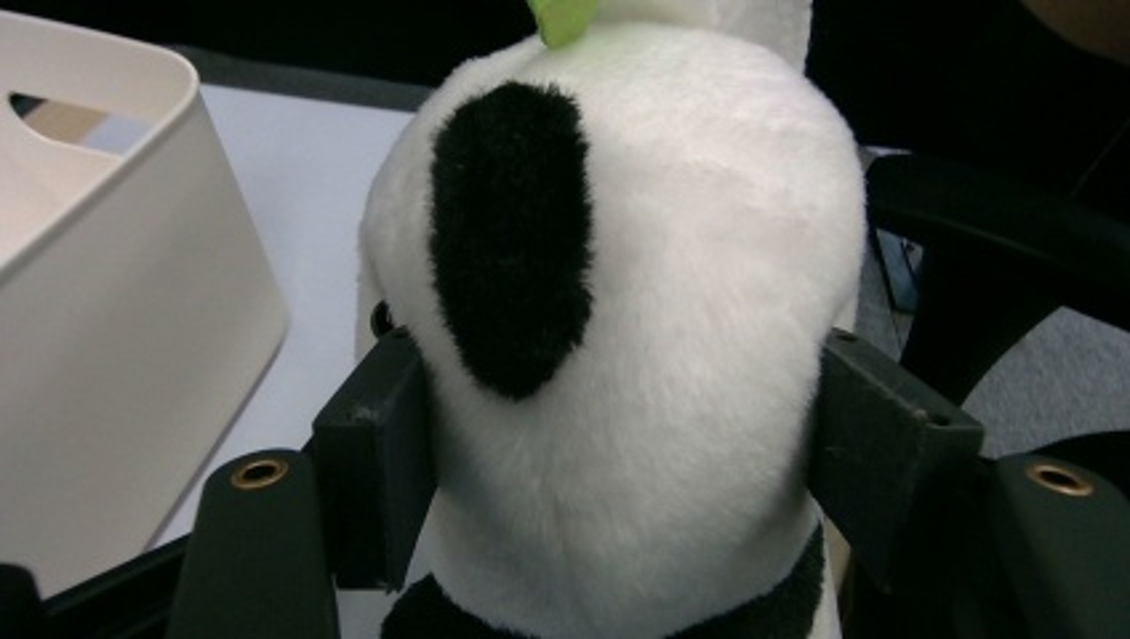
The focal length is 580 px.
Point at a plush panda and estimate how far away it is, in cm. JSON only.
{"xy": [627, 331], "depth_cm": 8.0}
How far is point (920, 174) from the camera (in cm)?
40.7
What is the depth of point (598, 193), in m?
0.082
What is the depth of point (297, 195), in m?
0.391
